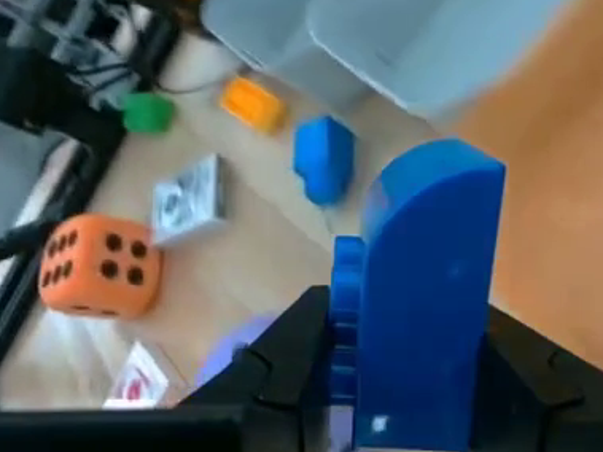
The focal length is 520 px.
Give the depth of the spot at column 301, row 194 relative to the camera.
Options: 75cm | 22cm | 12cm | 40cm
40cm
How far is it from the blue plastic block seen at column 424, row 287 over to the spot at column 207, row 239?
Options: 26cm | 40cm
40cm
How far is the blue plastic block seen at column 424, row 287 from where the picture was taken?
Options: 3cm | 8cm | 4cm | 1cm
8cm
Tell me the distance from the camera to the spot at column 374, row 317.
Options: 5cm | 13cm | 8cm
8cm
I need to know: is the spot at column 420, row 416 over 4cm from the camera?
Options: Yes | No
Yes
